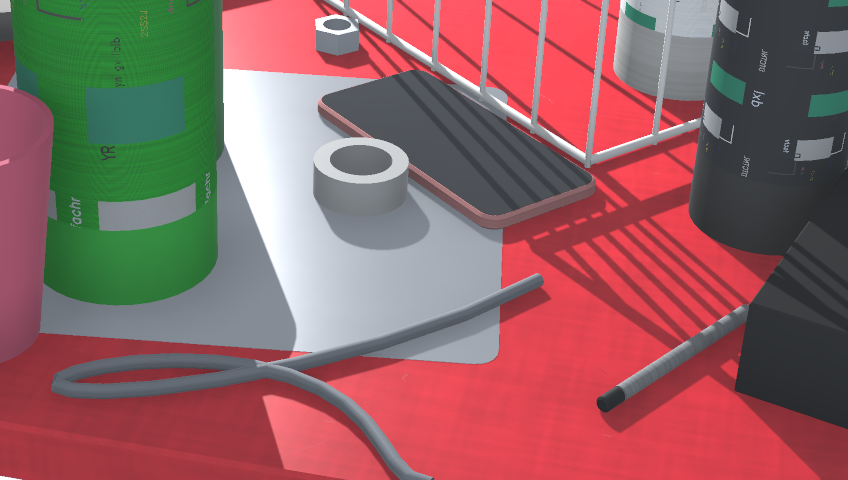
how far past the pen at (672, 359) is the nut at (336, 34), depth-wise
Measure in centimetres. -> about 25.5cm
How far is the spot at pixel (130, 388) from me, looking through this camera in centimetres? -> about 73.2cm
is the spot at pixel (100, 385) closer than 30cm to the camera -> no
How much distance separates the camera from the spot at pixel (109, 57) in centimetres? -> about 72.9cm
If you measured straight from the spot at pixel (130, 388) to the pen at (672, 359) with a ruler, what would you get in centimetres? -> about 23.7cm
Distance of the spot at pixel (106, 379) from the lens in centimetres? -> about 74.6cm
